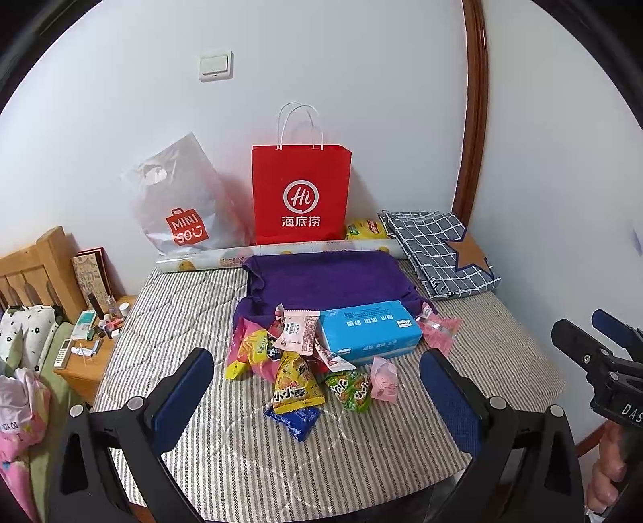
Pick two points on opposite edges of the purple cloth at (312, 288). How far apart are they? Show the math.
Physical size ≈ 34.1 cm
Opposite edges: (246, 293), (410, 281)
Apparent size = √((410 - 246)² + (293 - 281)²) = 164 px
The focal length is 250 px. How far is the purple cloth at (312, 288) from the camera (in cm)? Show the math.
Distance from the camera = focal length · physical size / apparent size = 250 · 34.1 / 164 = 52.0 cm
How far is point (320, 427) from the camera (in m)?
0.286
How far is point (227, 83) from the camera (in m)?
0.457
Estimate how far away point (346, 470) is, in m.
0.234
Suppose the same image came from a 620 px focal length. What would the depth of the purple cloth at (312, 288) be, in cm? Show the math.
Distance from the camera = focal length · physical size / apparent size = 620 · 34.1 / 164 = 128.9 cm
